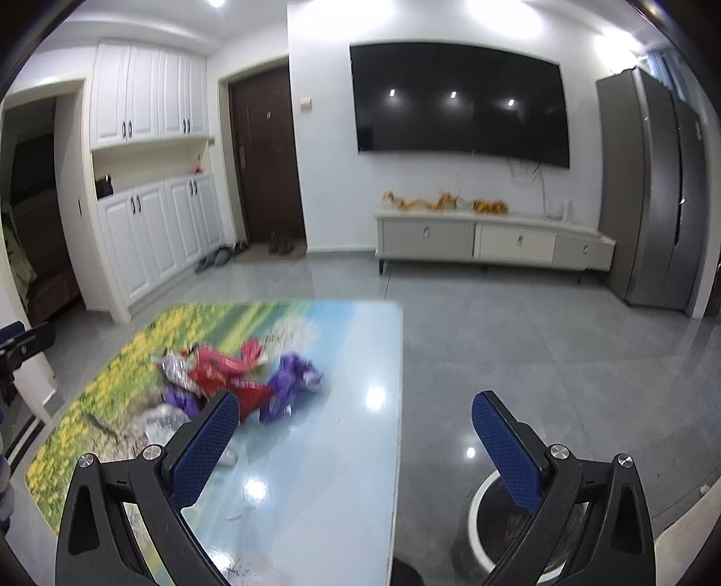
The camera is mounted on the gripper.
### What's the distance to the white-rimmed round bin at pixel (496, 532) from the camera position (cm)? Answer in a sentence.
The camera is separated from the white-rimmed round bin at pixel (496, 532) by 39.3 cm.

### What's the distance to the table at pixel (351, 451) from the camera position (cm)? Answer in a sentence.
The camera is separated from the table at pixel (351, 451) by 25.7 cm.

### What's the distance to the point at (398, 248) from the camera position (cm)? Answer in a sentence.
The camera is separated from the point at (398, 248) by 175.6 cm.

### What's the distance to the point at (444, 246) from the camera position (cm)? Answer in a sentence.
The camera is separated from the point at (444, 246) by 168.8 cm.

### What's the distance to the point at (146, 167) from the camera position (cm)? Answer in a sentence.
The camera is separated from the point at (146, 167) by 168.9 cm.

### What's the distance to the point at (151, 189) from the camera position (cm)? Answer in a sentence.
The camera is separated from the point at (151, 189) by 163.6 cm.

